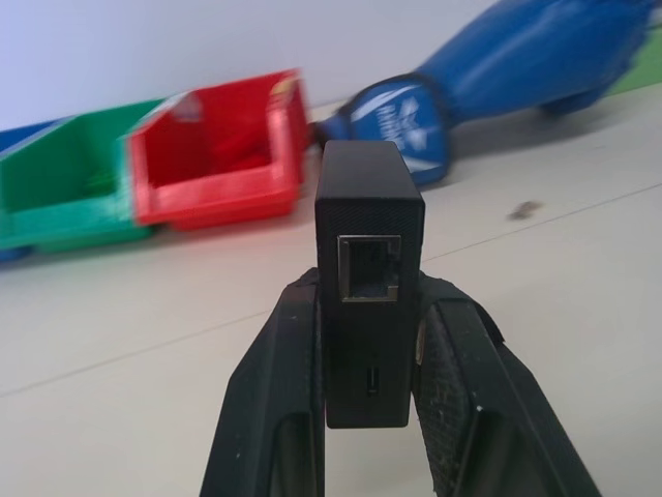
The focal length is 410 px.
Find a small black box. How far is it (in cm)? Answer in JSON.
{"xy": [368, 204], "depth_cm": 7.2}
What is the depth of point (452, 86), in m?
0.324
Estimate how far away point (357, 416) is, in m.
0.089
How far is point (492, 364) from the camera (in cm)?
6.3
